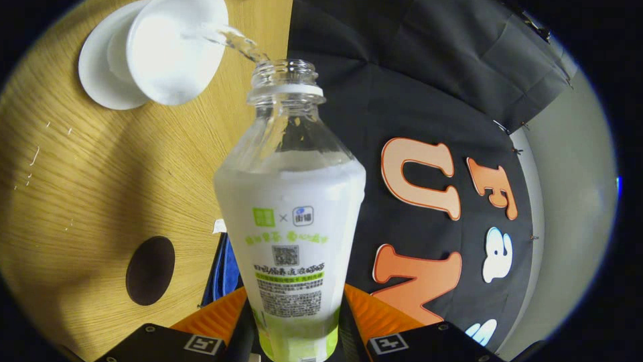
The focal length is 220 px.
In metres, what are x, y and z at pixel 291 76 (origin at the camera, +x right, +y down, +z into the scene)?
(-0.011, -0.047, 0.075)

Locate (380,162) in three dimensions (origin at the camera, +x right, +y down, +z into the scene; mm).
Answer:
(168, -59, 588)

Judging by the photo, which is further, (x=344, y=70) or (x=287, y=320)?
(x=344, y=70)

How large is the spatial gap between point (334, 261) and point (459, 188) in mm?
683

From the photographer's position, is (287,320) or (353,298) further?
(353,298)

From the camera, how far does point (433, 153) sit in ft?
2.10

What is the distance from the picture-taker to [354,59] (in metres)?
0.67

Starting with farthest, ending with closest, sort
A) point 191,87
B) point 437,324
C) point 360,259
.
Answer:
point 360,259 > point 191,87 > point 437,324

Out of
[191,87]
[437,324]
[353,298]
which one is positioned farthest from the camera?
[353,298]

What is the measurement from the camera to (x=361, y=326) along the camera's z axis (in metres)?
0.08

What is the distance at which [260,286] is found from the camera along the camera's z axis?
0.259 feet

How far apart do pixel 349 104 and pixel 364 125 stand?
9.6 centimetres

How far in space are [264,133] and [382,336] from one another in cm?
10.5

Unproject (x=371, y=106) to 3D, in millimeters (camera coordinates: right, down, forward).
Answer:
(172, -282, 665)

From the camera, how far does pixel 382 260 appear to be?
0.46m

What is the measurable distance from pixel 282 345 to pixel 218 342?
5.7 cm

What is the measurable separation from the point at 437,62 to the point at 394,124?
16.09 inches

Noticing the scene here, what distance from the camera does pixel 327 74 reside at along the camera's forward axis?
0.67 m

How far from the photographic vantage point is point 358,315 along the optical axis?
0.09 meters

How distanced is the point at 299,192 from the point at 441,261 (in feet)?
1.89

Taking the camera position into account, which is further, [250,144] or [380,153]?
[380,153]

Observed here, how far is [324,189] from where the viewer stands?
0.219ft

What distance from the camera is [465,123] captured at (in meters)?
0.73
